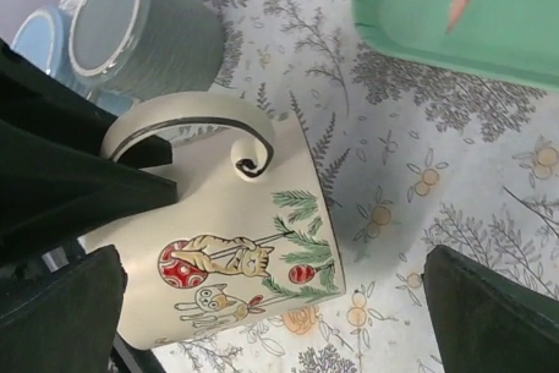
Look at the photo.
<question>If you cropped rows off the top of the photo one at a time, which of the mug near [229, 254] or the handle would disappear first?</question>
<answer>the handle</answer>
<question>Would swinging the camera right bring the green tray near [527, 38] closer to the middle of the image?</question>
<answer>yes</answer>
